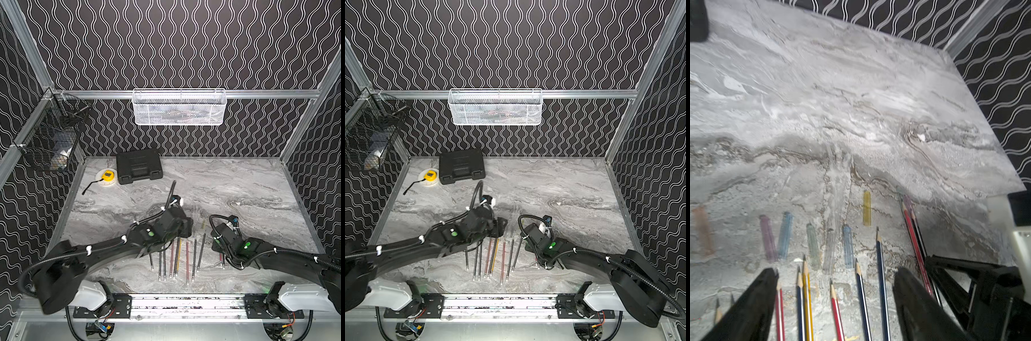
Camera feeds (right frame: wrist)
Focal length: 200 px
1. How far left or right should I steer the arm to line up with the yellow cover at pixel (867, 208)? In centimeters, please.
right: 4.4cm
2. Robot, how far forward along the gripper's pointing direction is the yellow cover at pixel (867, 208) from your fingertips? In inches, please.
6.7in
